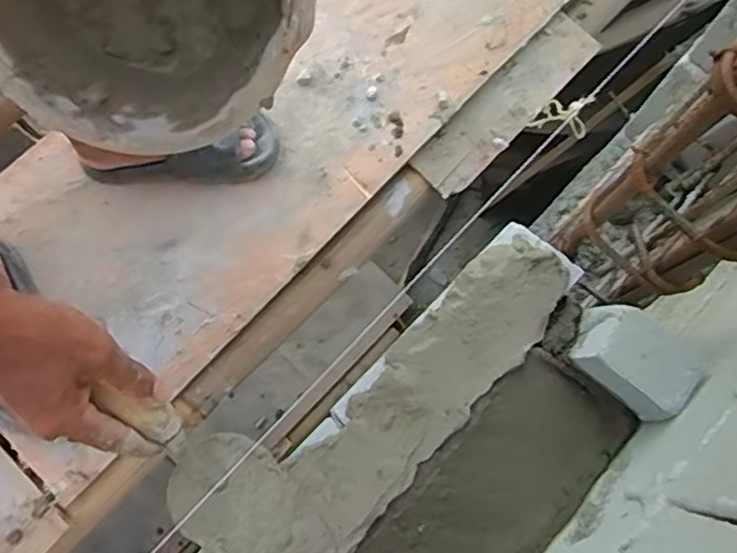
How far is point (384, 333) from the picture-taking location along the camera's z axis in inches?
100.42

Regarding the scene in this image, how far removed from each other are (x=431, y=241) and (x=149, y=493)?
4.755 ft

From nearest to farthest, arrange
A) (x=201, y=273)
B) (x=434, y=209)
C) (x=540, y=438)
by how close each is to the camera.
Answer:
(x=540, y=438), (x=201, y=273), (x=434, y=209)

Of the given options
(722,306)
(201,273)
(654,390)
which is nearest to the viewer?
(654,390)

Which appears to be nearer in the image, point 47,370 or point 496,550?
point 47,370

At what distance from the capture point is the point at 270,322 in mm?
871

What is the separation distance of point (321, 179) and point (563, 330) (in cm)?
45.4

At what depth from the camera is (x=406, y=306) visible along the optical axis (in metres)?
2.70

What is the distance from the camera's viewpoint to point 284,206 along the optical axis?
876mm

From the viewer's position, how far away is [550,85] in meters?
0.96

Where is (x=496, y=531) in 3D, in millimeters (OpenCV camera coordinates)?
(96, 192, 495)

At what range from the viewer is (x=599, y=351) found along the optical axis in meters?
0.47

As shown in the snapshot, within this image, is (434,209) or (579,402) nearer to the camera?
(579,402)

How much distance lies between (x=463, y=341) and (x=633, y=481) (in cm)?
16.3

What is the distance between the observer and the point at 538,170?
2.64 m

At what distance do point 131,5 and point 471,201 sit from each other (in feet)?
7.83

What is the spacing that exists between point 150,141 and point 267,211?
0.40 metres

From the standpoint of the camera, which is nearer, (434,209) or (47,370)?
(47,370)

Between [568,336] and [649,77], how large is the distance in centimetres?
111.6

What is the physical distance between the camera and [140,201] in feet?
2.93

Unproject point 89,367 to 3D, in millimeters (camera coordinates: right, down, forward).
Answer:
(-161, 53, 380)

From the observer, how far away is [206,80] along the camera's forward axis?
506 mm

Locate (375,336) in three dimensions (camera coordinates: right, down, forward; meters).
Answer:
(0.025, 0.229, 2.532)
